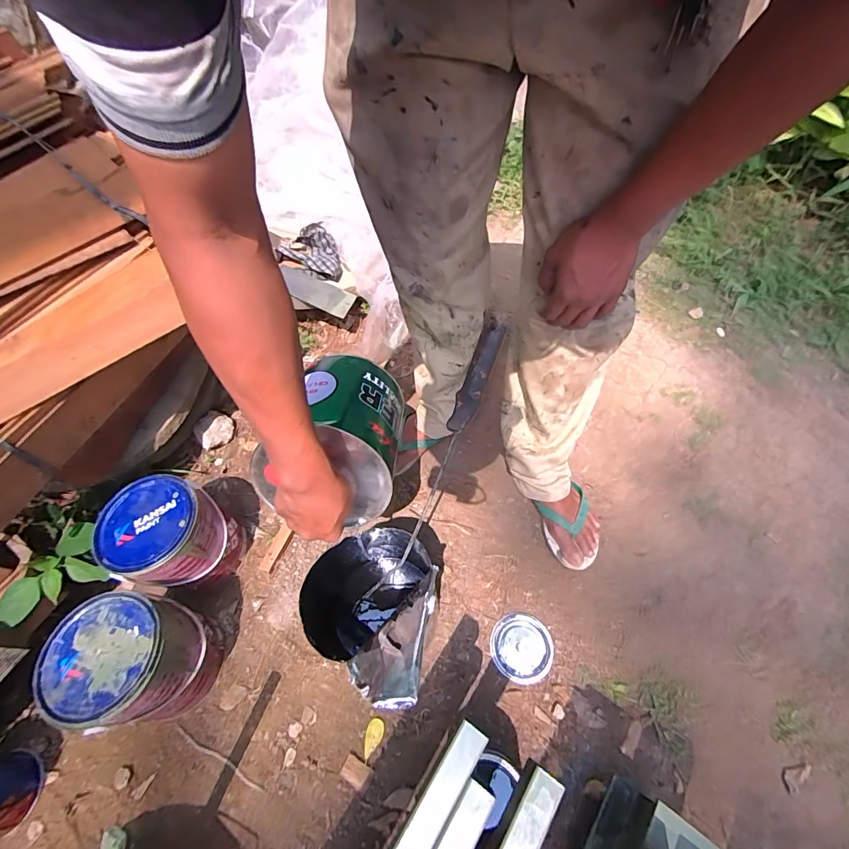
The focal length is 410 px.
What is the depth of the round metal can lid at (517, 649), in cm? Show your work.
Edges: (520, 612), (520, 685)
Physical size ≈ 12.6 cm
Size in the image = 685 - 612 = 73 px
Distance from the camera = focal length × physical size / size in the image = 410 × 12.6 / 73 = 70.8 cm
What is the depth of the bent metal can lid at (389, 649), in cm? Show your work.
Edges: (433, 565), (404, 711)
Physical size ≈ 18.9 cm
Size in the image = √((433 - 404)² + (711 - 565)²) = 149 px
Distance from the camera = focal length × physical size / size in the image = 410 × 18.9 / 149 = 52.0 cm
